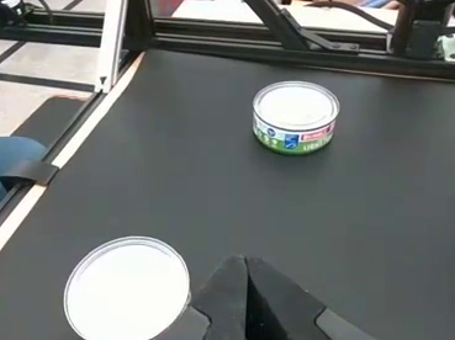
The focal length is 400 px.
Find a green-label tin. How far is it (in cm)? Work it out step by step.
Position in the image: (296, 106)
Edges: (254, 118), (336, 118)
Apparent size = 336 - 254 = 82 px
Actual size: about 7.9 cm
Depth = focal length * actual size / apparent size = 400 * 7.9 / 82 = 38.5 cm
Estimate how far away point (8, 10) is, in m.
0.602
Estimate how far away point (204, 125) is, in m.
0.444
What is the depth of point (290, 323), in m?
0.068
